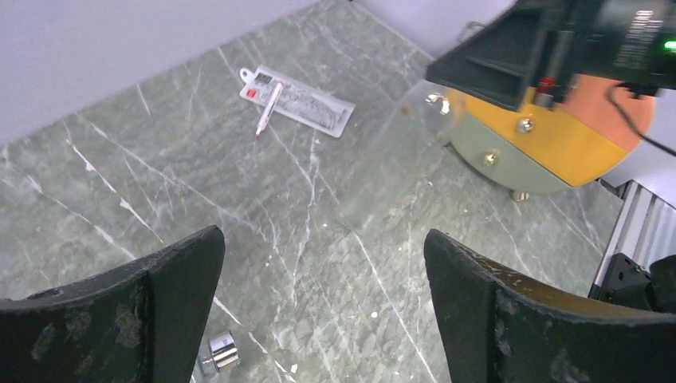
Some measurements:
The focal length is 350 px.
how wide the small silver cap is? No need to be exact.
-> 2 centimetres
checking depth order, the small silver cap or the white packet nearer the camera?
Options: the small silver cap | the white packet
-> the small silver cap
